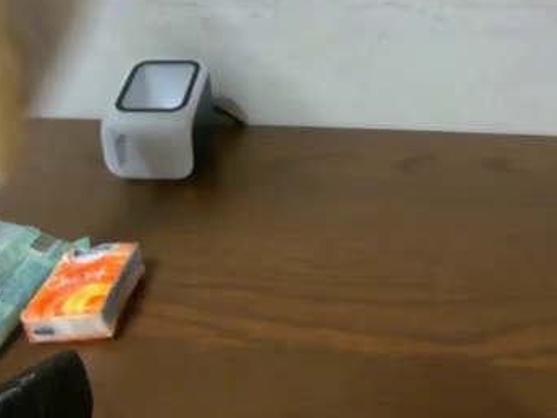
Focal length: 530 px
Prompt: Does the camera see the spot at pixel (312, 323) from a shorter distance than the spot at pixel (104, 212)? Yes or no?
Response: yes

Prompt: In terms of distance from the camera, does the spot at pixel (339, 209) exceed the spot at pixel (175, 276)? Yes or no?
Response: yes

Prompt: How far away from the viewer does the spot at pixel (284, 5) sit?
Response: about 55.5 centimeters

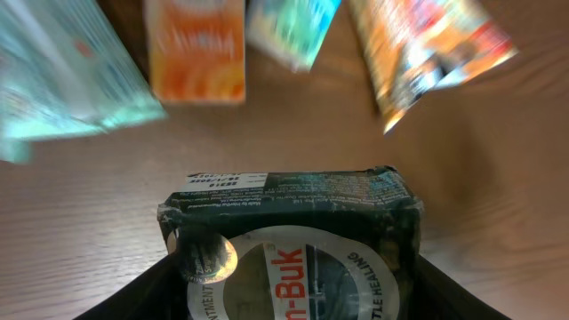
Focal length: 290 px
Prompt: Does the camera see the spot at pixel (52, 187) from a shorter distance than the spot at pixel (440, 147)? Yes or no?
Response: yes

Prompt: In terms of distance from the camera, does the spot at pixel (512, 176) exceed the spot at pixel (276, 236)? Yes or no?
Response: yes

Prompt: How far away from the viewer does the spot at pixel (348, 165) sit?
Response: about 25.9 centimeters

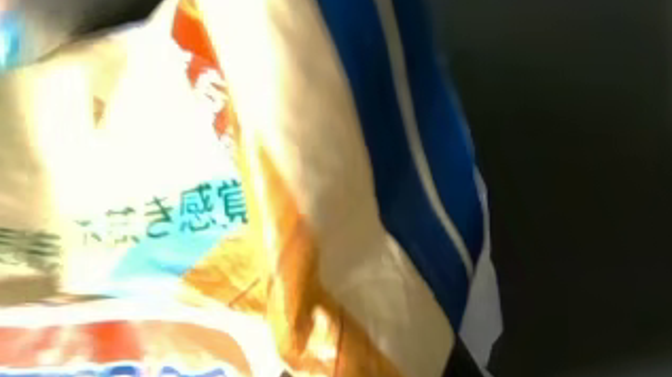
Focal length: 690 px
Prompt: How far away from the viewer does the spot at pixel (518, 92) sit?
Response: about 14.7 centimeters

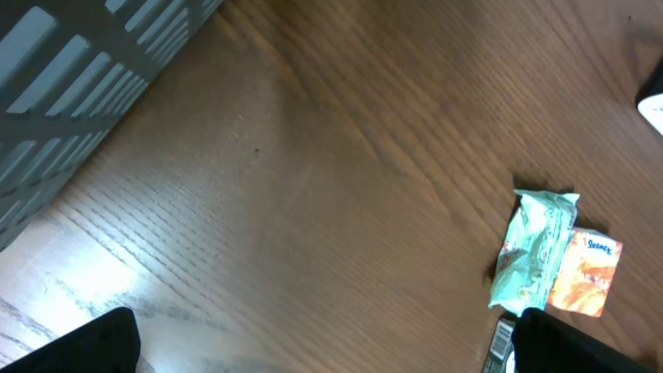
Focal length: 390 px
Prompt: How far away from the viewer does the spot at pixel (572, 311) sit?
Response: about 39.1 centimeters

